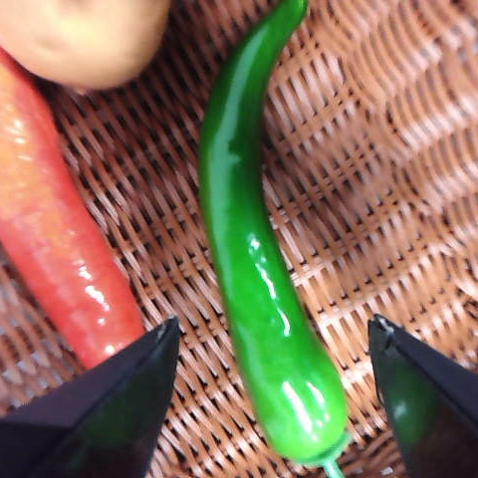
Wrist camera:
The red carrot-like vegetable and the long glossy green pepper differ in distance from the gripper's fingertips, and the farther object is the red carrot-like vegetable.
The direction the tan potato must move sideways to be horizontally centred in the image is right.
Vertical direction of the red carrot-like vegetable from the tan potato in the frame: down
